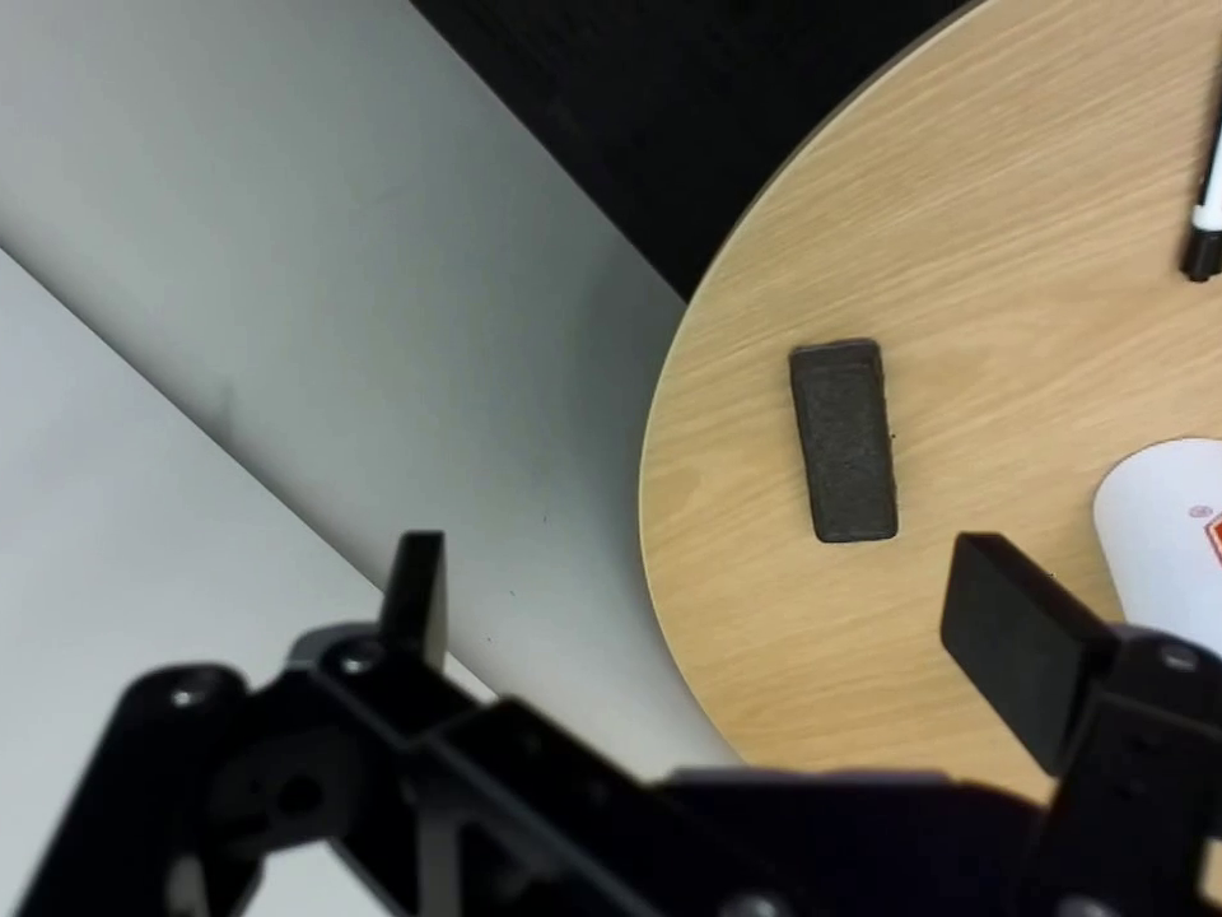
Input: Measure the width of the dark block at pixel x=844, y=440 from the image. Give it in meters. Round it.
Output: 0.05 m
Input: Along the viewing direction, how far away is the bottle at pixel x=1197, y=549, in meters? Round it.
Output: Depth: 0.45 m.
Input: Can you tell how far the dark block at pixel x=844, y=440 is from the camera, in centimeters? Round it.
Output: Around 55 cm.
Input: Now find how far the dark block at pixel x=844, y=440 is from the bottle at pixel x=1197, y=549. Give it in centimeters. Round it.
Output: Best guess: 18 cm.
